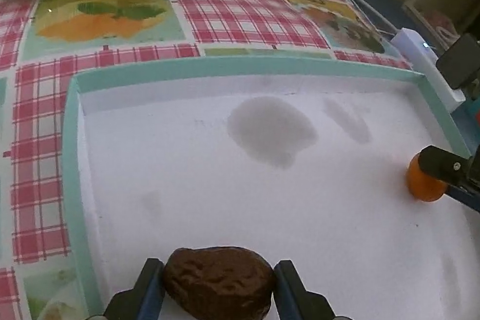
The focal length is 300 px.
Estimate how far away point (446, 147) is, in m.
0.213
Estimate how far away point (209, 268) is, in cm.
10.7
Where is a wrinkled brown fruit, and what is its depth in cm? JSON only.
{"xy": [225, 288], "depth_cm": 10.3}
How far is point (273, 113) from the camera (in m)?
0.182
